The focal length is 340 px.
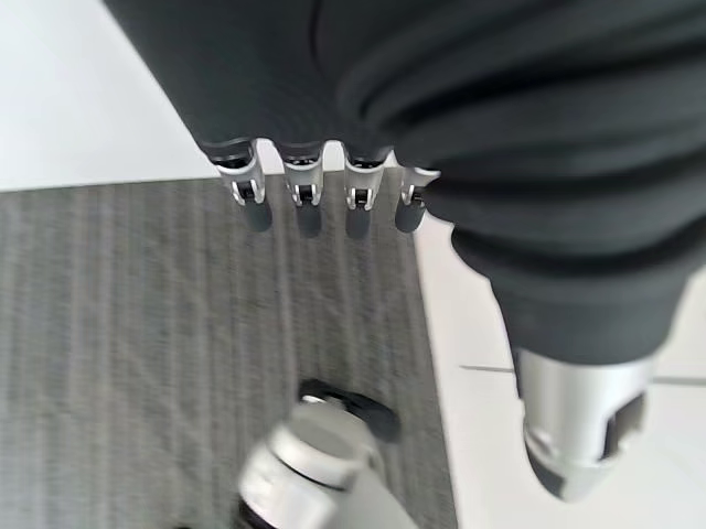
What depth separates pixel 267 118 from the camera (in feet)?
0.25

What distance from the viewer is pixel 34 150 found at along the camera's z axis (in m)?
0.55

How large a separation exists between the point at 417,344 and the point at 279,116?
58.3 cm

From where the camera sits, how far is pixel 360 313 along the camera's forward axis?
0.63 metres

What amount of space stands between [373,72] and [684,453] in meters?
0.34

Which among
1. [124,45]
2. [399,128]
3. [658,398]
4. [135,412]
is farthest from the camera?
[135,412]

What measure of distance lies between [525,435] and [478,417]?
0.55m

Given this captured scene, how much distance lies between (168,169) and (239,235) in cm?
18.0

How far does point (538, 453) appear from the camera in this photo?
86 millimetres

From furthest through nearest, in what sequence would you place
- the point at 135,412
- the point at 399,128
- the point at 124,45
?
1. the point at 135,412
2. the point at 124,45
3. the point at 399,128

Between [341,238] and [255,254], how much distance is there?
16.2cm

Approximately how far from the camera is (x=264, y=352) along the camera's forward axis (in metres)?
0.61

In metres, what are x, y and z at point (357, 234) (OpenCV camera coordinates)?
(-0.002, -0.028, 0.196)

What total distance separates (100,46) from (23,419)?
1.926 feet

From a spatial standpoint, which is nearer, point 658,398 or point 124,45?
point 658,398

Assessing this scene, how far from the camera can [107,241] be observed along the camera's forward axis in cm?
62.4

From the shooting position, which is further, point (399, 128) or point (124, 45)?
point (124, 45)

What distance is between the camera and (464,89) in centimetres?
5.0

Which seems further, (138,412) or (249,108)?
(138,412)

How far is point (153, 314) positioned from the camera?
0.61 meters

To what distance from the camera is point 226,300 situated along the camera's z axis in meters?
0.62

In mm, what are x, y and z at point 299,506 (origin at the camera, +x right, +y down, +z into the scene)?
(-41, 147, 230)

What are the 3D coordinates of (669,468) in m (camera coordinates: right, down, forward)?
(0.231, 0.139, 0.259)
